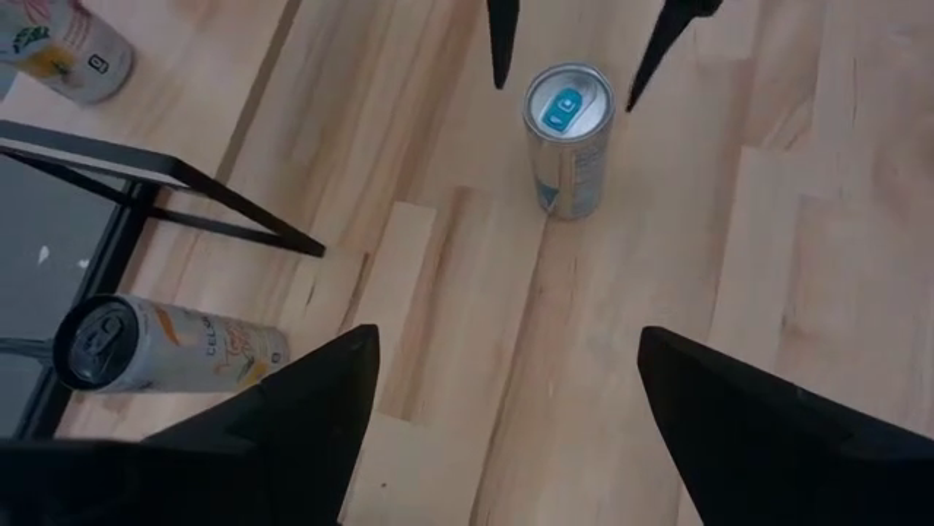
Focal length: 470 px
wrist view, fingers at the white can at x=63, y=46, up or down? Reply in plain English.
Go up.

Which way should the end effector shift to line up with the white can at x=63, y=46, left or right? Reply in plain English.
Left, that's it.

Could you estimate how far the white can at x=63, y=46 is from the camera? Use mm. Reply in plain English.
Its depth is about 279 mm.

